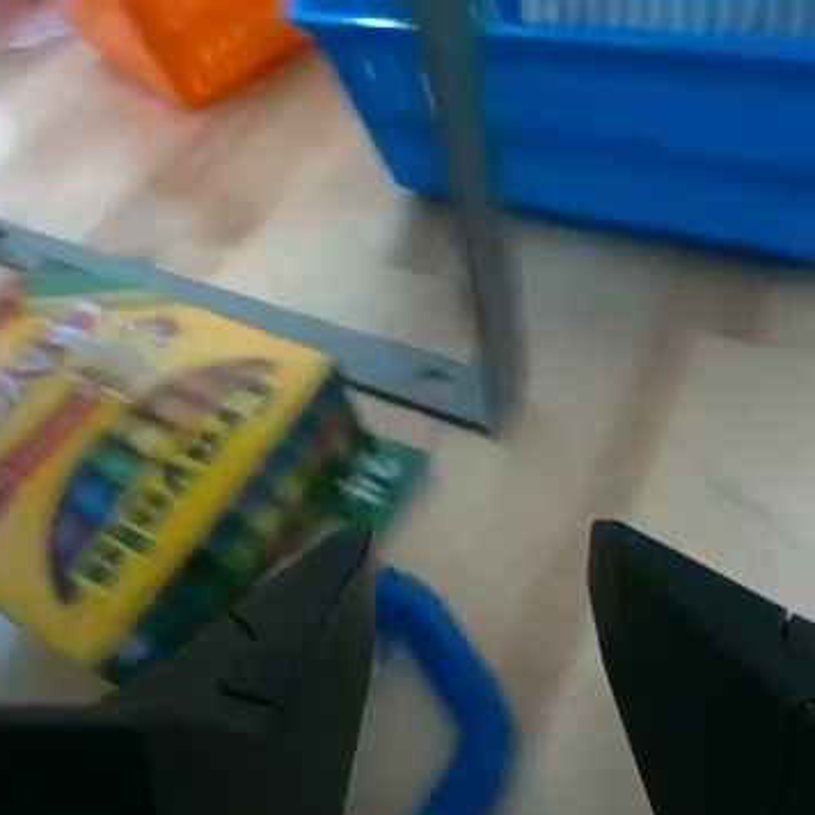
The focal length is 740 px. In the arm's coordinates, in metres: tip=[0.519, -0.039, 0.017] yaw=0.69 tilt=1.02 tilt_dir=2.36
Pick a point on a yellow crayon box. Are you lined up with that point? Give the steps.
Yellow crayon box: pixel (104, 495)
Going straight down, the gripper lands at: (504, 638)
Offset right in the image ≈ -0.072 m
Offset up in the image ≈ 0.022 m
Image right, in the arm's axes = (cos(yaw), sin(yaw)) = (cos(0.69), sin(0.69)) = (0.771, 0.637)
Image up, in the arm's axes = (-sin(yaw), cos(yaw)) = (-0.637, 0.771)
Move = offset right × image right + offset up × image up = -0.072 × (0.771, 0.637) + 0.022 × (-0.637, 0.771) = (-0.070, -0.029) m
New position = tip + move = (0.519, -0.039) + (-0.070, -0.029) = (0.449, -0.068) m
Length of the move = √((-0.070)² + (-0.029)²) = 0.076 m
Lined up (within 0.02 m)? 0.076 ≥ 0.02, so no
